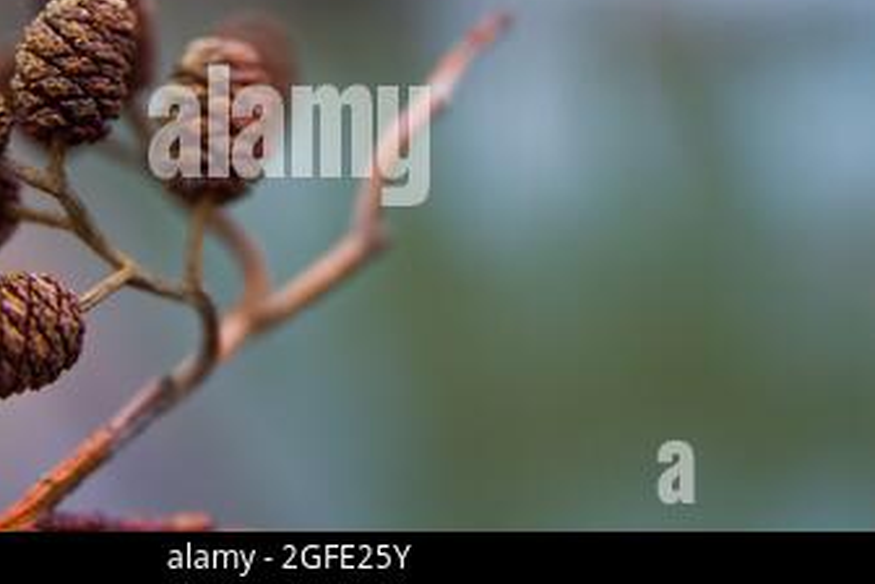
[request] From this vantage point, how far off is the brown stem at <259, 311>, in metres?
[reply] 0.189
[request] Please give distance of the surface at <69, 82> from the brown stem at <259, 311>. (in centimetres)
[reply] 4.6
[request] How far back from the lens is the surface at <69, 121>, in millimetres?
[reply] 153
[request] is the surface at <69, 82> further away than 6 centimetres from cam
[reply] Yep
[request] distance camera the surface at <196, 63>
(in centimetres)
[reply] 16.1
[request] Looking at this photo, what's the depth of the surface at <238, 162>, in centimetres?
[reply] 16.2
